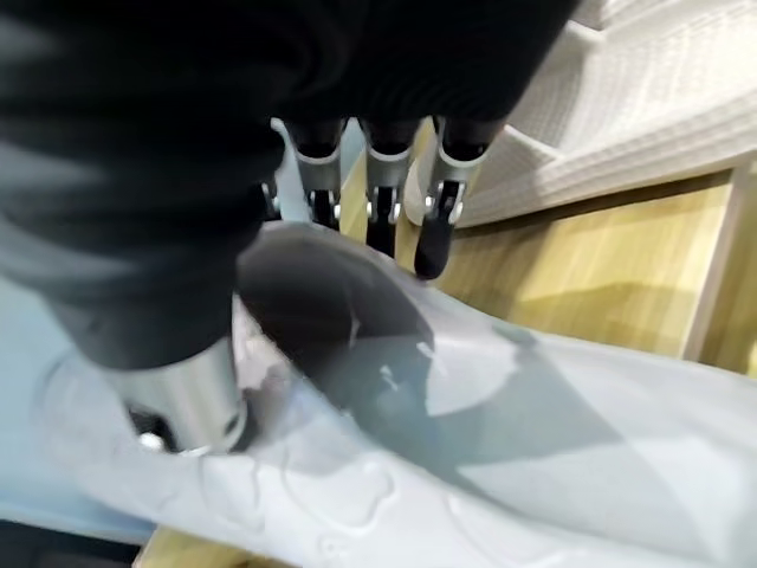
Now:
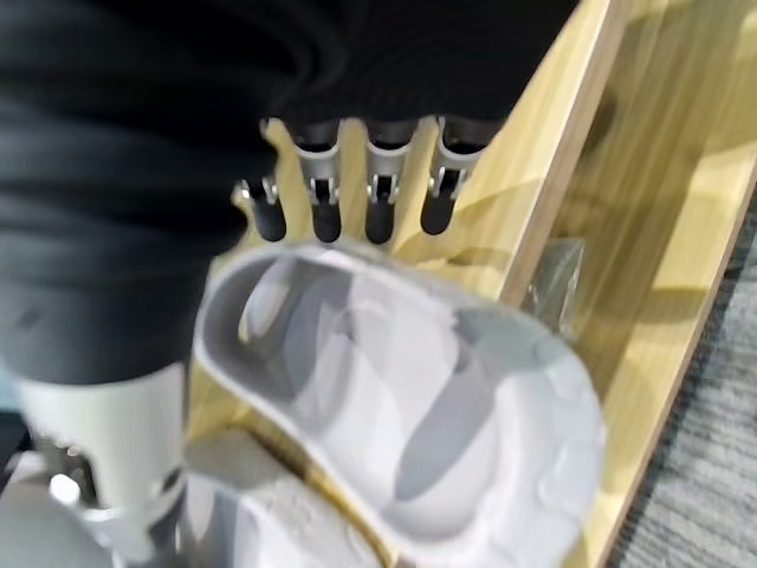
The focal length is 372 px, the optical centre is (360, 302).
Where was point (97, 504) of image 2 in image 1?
on the gripper
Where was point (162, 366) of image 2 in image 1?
on the gripper
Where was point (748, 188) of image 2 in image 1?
out of view
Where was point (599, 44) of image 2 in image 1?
[721, 224]
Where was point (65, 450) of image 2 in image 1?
on the gripper
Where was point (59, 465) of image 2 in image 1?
on the gripper
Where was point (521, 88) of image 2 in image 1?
on the gripper
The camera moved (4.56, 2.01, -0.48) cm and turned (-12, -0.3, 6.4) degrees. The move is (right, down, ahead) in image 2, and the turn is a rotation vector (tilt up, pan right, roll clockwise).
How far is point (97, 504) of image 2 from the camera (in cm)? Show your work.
Match in image 1: it moves with the camera, so can't triangulate
Depth by eye ~ 7.7 cm
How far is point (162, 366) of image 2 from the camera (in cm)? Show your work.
Match in image 1: it moves with the camera, so can't triangulate
Depth by eye ~ 6.6 cm
